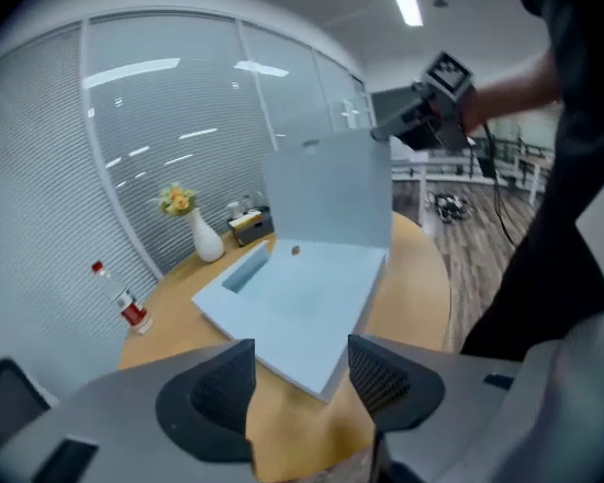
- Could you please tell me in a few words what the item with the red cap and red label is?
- A plastic bottle
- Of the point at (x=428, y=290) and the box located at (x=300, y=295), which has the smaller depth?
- The point at (x=428, y=290).
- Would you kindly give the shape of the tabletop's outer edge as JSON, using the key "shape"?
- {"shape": "rounded"}
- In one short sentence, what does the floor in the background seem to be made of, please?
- The floor seems to be made of wood or wood-look planks.
